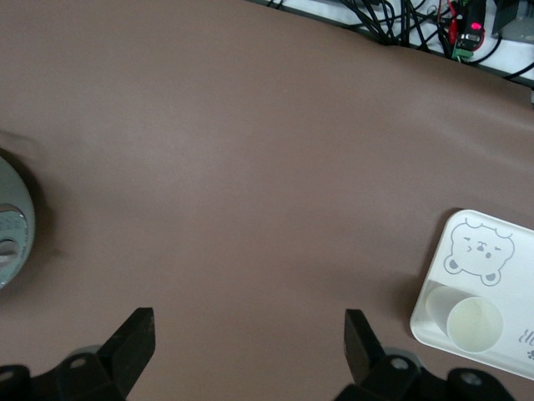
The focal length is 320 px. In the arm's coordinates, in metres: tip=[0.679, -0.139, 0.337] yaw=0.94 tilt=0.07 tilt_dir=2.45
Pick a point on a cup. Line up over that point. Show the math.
Cup: at (471, 322)
Where the gripper would land: (262, 240)
Gap right in the picture ≈ 0.288 m
Gap up in the picture ≈ -0.110 m
Picture right, in the arm's axes = (cos(yaw), sin(yaw)) = (cos(0.94), sin(0.94)) = (0.590, 0.808)
Picture up, in the arm's axes = (-sin(yaw), cos(yaw)) = (-0.808, 0.590)
Move = gap right × picture right + gap up × picture up = 0.288 × (0.590, 0.808) + (-0.110) × (-0.808, 0.590) = (0.259, 0.168) m
Target = tip + move = (0.679, -0.139) + (0.259, 0.168) = (0.938, 0.029) m
Distance to move = √(0.259² + 0.168²) = 0.309 m
Lined up before moving (within 0.02 m)? 0.309 ≥ 0.02, so no
